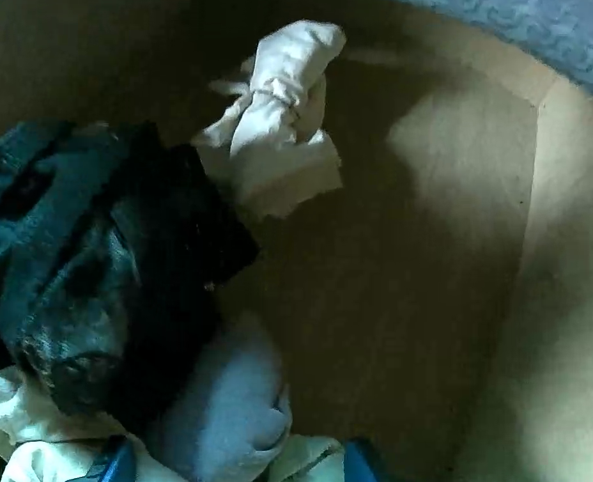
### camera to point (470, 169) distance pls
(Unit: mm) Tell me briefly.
Looking through the camera, point (470, 169) is about 236 millimetres away.

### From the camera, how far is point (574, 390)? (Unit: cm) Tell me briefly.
In camera coordinates, point (574, 390) has a depth of 10.8 centimetres.

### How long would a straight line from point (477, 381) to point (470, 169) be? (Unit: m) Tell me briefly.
Point (477, 381) and point (470, 169) are 0.129 metres apart.

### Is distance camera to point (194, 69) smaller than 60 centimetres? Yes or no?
Yes.

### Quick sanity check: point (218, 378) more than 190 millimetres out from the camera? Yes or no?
No.

